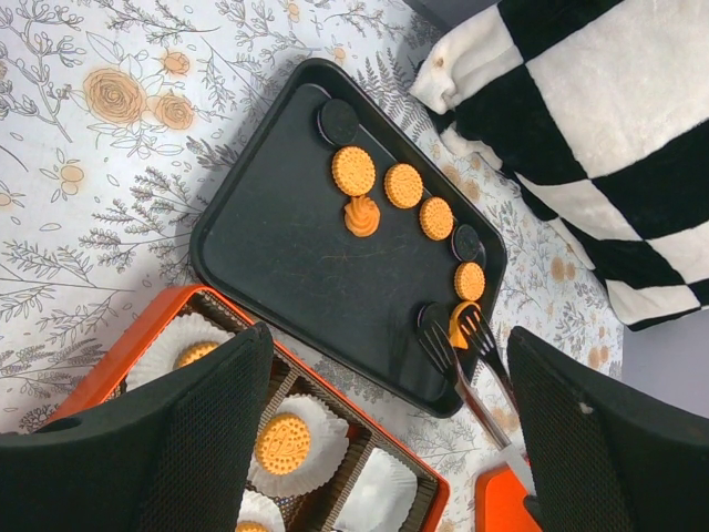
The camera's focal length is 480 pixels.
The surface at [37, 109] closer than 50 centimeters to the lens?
Yes.

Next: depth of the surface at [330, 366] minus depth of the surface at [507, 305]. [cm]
-17.4

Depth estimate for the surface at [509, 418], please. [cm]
61.2

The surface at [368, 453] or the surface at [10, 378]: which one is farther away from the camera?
surface at [368, 453]

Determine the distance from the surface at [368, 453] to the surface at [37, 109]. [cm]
35.8

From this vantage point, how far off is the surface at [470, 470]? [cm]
56.0

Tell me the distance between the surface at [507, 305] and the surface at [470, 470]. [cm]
21.5

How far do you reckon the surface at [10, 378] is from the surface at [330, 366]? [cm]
23.7

